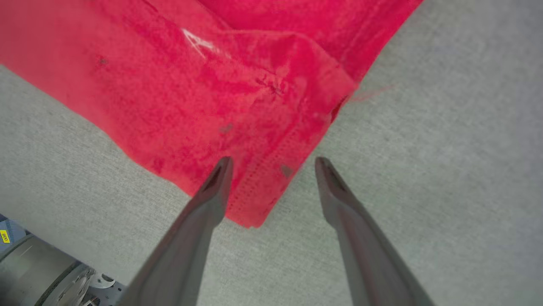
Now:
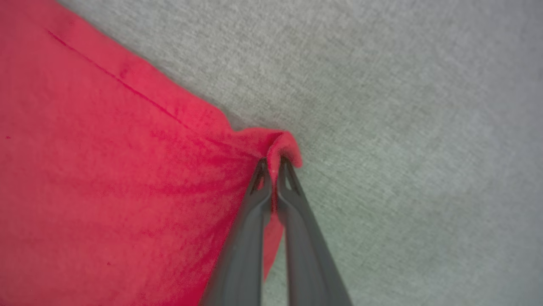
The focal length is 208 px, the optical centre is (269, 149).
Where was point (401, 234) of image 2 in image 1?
[492, 90]
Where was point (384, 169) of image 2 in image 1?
[477, 22]
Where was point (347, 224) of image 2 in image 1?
[445, 77]
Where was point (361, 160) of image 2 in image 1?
[457, 11]
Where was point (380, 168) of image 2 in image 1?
[473, 21]
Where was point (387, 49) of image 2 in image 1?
out of view
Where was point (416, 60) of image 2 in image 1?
out of view
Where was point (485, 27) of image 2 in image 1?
out of view
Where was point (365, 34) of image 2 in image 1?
out of view
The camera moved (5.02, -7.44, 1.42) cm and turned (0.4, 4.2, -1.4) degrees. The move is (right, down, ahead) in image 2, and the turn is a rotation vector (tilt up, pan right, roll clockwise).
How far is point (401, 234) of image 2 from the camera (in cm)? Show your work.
Match in image 1: (492, 90)
Lens distortion: too large to triangulate
Depth by eye ≈ 10.7 cm
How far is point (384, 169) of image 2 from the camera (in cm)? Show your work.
Match in image 1: (477, 22)
Lens distortion: too large to triangulate
Depth by eye ≈ 9.9 cm
